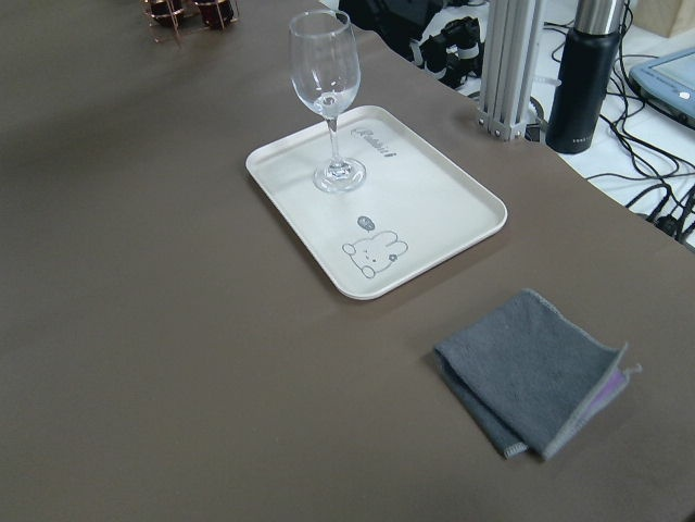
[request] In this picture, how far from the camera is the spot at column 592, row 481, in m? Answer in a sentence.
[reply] The spot at column 592, row 481 lies at roughly 0.38 m from the camera.
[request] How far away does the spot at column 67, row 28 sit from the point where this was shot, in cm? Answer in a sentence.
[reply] The spot at column 67, row 28 sits 108 cm from the camera.
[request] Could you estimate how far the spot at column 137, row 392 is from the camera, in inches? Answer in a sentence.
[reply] The camera sees the spot at column 137, row 392 at a depth of 19 in.
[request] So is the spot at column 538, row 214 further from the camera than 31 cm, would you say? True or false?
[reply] True
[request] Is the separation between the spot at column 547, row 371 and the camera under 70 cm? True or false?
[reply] True
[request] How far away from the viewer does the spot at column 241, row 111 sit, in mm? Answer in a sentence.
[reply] The range from the camera to the spot at column 241, row 111 is 787 mm.
